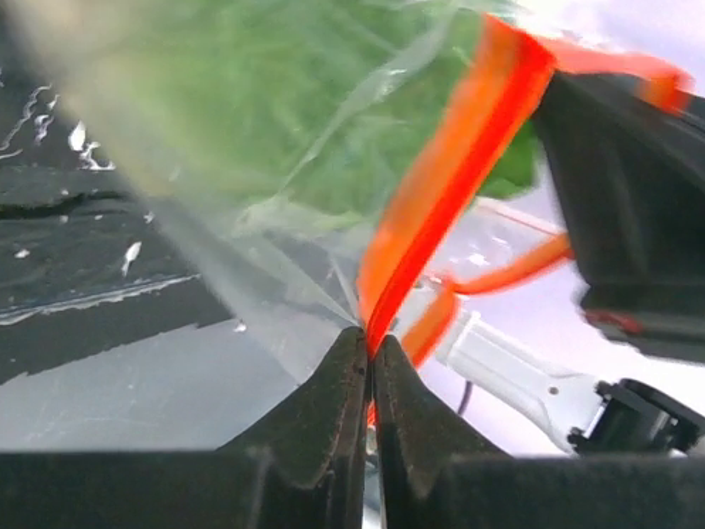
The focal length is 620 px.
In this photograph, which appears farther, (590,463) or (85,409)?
(85,409)

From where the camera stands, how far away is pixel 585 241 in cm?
20.6

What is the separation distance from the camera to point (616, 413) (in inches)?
19.12

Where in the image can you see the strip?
(376, 331)

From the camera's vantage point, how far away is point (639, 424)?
0.474 metres

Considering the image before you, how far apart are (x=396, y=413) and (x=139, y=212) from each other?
0.376 metres

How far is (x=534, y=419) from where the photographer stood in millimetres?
507

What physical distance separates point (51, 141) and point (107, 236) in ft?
0.303

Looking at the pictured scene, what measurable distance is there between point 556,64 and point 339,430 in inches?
5.37

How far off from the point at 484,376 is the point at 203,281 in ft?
0.847

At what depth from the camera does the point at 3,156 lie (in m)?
0.313

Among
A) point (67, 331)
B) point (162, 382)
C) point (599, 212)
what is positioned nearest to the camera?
point (599, 212)

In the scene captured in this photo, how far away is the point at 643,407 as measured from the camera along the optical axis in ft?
1.563

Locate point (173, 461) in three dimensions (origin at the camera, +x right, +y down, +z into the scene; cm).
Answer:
(-1.0, 1.1, 3.4)

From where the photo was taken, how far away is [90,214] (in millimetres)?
390

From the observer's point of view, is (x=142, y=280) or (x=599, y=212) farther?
(x=142, y=280)

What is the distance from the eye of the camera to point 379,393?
0.098m

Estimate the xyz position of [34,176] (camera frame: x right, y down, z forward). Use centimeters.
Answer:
(-17.2, -4.8, 33.8)
